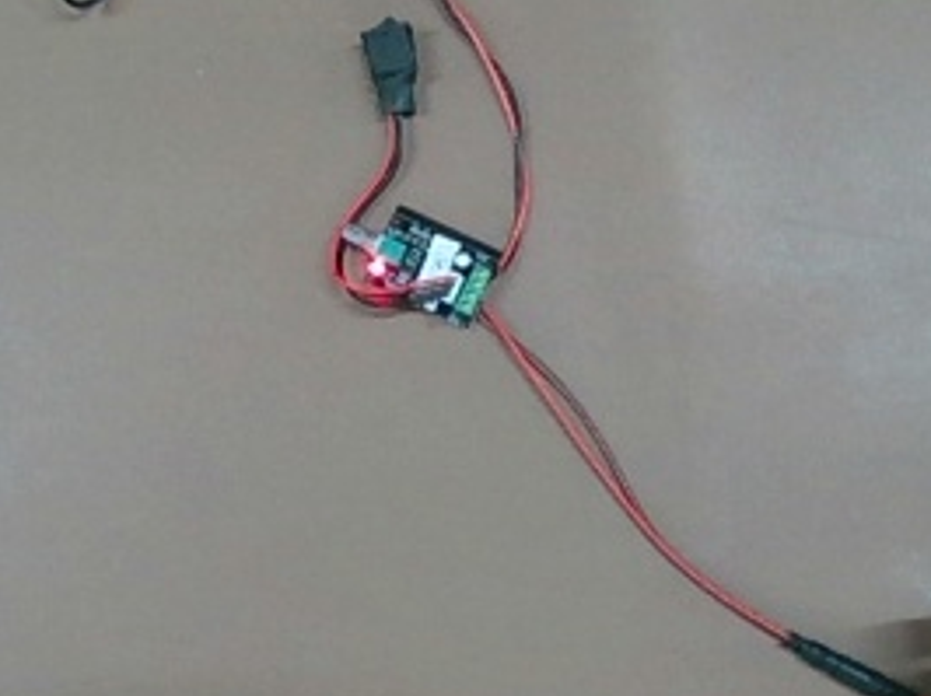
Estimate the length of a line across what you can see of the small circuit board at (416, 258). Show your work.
Actual size ≈ 5.1 cm
Endpoints: (375, 238), (484, 292)
Size in pixels = √((484 − 375)² + (292 − 238)²) = 122 px
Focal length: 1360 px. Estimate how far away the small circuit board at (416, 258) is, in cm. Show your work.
Depth = focal length × actual size / size in pixels = 1360 × 5.1 / 122 = 56.9 cm
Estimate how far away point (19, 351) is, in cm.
58.9
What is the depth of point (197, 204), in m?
0.580
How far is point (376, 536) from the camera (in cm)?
58.4
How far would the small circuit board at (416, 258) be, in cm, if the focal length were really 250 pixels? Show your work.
Depth = focal length × actual size / size in pixels = 250 × 5.1 / 122 = 10.5 cm
